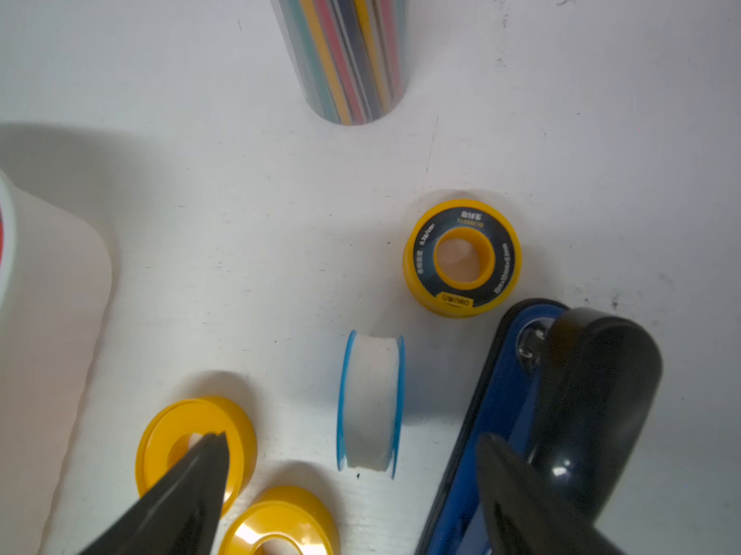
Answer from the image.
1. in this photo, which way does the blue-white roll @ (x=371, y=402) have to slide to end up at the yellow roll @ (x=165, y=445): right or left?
left
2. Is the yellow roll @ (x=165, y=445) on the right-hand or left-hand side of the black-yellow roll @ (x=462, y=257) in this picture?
left
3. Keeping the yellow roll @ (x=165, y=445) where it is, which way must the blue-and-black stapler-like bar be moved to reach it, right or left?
left
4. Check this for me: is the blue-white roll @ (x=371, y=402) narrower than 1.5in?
yes
